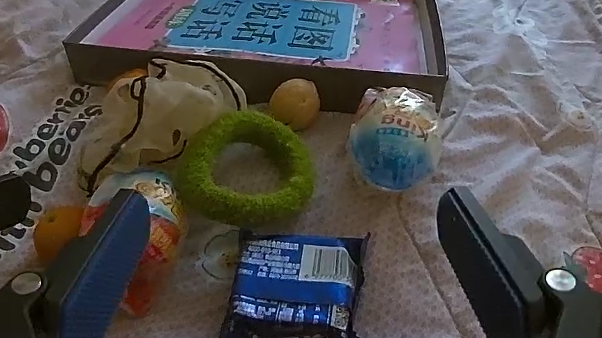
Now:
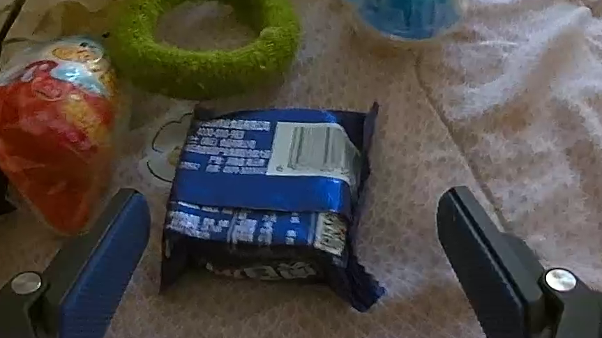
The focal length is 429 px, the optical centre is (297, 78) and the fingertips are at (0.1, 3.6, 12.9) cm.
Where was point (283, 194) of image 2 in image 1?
[309, 292]
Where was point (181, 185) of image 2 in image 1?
[240, 284]
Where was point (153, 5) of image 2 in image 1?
[212, 154]
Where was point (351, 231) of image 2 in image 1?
[352, 316]
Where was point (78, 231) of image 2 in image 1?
[146, 312]
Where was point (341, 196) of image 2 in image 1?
[346, 295]
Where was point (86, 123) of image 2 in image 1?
[161, 243]
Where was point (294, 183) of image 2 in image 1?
[316, 286]
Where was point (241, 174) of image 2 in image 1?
[281, 279]
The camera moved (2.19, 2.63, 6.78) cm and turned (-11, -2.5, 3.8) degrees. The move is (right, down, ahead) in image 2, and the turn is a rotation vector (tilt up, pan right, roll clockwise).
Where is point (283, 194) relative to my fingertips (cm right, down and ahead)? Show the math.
Same point in image 1: (309, 292)
Lens distortion: large, but it mostly cancels out here
Corrected for the turn = (309, 292) rotated by (11, 2.5, -3.8) degrees = (337, 196)
Parallax in x = 337 - 283 = 54 px
Pixels from centre = 337 - 297 = 40 px
Depth = (focal length * move right - pixels from centre * move ahead) / parallax = (429 * 2.19 - 40 * 6.78) / 54 = (939.51 - 271.2) / 54 = 668.31 / 54 = 12.4 cm
Right of the camera = (x - centre x) * depth / focal length = (283 - 297) * 12.4 / 429 = -0.4 cm
Down from the camera = (y - centre y) * depth / focal length = (194 - 78) * 12.4 / 429 = 3.4 cm
From the fingertips = (right, down, depth) - fingertips = (-0.4, 3.4, 12.4) - (0.1, 3.6, 12.9) = (-0.5, -0.2, -0.5) cm
Between the fingers? yes
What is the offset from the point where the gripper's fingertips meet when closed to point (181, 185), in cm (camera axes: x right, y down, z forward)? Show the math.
Same point in image 1: (240, 284)
Lens distortion: large, but it mostly cancels out here
Corrected for the turn = (240, 284) rotated by (11, 2.5, -3.8) degrees = (272, 192)
Parallax in x = 272 - 181 = 91 px
Pixels from centre = 272 - 297 = -25 px
Depth = (focal length * move right - pixels from centre * move ahead) / parallax = (429 * 2.19 - (-25) * 6.78) / 91 = (939.51 - (-169.5)) / 91 = 1109.01 / 91 = 12.2 cm
Right of the camera: about -3.5 cm
Down from the camera: about 3.2 cm
From the fingertips = (right, down, depth) - fingertips = (-3.5, 3.2, 12.2) - (0.1, 3.6, 12.9) = (-3.6, -0.4, -0.7) cm
Between the fingers? maybe
